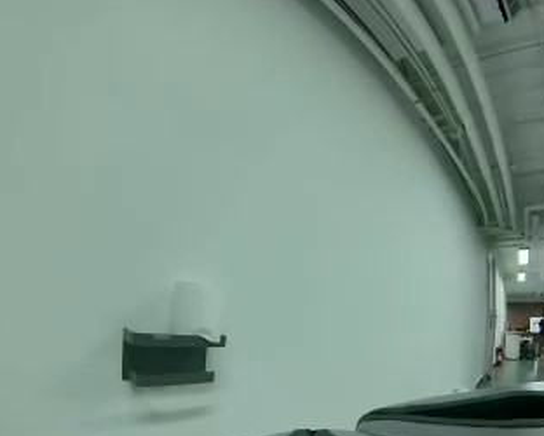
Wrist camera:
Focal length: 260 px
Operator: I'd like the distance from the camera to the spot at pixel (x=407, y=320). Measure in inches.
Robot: 45.6 inches.
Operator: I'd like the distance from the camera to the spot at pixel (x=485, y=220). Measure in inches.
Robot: 117.2 inches.
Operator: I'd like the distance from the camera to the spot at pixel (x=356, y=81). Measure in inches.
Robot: 52.1 inches.
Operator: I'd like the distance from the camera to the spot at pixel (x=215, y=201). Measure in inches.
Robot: 25.2 inches.
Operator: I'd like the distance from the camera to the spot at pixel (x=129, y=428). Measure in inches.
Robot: 14.4 inches.
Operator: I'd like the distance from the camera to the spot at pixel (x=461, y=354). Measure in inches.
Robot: 72.1 inches.
